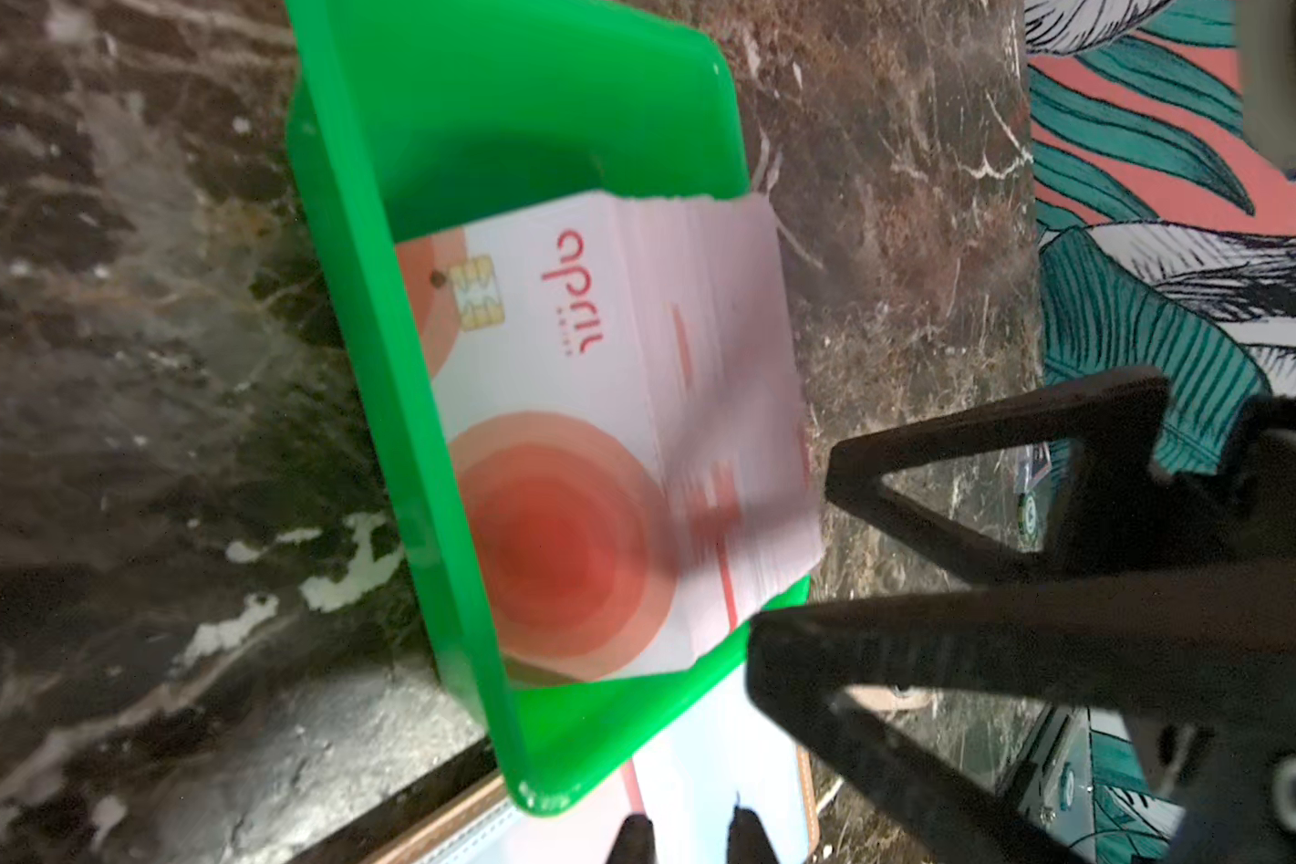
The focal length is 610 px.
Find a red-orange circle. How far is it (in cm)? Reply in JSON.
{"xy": [566, 505], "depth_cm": 11.5}
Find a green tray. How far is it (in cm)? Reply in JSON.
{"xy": [487, 91], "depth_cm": 12.3}
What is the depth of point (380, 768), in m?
0.123
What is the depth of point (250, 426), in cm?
10.7
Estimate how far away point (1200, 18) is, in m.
0.456
